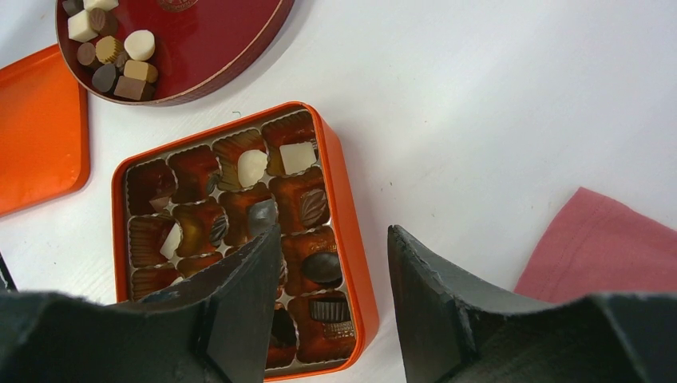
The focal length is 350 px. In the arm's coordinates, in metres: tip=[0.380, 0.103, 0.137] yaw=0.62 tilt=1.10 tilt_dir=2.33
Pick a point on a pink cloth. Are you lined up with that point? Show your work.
Pink cloth: pixel (605, 250)
Where the gripper would land, going straight down: (375, 245)
Gap right in the image ≈ 0.152 m
Gap up in the image ≈ -0.005 m
Image right, in the arm's axes = (cos(yaw), sin(yaw)) = (cos(0.62), sin(0.62)) = (0.814, 0.581)
Image up, in the arm's axes = (-sin(yaw), cos(yaw)) = (-0.581, 0.814)
Move = gap right · image right + gap up · image up = 0.152 · (0.814, 0.581) + (-0.005) · (-0.581, 0.814) = (0.127, 0.084) m
Goal = tip + move = (0.380, 0.103) + (0.127, 0.084) = (0.507, 0.187) m
Length of the move = √(0.127² + 0.084²) = 0.152 m
Lined up (within 0.02 m)? 0.152 ≥ 0.02, so no
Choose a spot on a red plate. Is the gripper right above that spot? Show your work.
Red plate: pixel (215, 33)
Where the gripper would land, going straight down: (375, 245)
Gap right in the image ≈ -0.159 m
Gap up in the image ≈ 0.212 m
Image right, in the arm's axes = (cos(yaw), sin(yaw)) = (cos(0.62), sin(0.62)) = (0.814, 0.581)
Image up, in the arm's axes = (-sin(yaw), cos(yaw)) = (-0.581, 0.814)
Move = gap right · image right + gap up · image up = -0.159 · (0.814, 0.581) + 0.212 · (-0.581, 0.814) = (-0.253, 0.080) m
Goal = tip + move = (0.380, 0.103) + (-0.253, 0.080) = (0.127, 0.183) m
Length of the move = √((-0.253)² + 0.080²) = 0.265 m
Lined up (within 0.02 m)? 0.265 ≥ 0.02, so no
